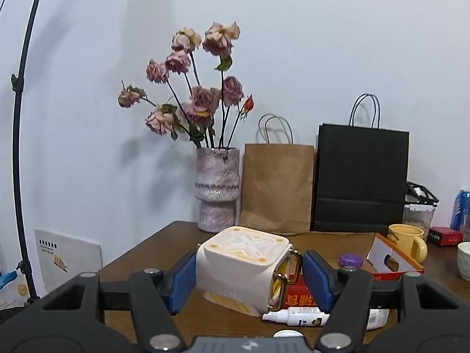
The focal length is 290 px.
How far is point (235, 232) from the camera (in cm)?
15.7
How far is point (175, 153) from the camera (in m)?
0.92
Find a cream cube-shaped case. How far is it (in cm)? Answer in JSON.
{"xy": [243, 265], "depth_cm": 13.0}
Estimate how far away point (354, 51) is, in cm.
79.5
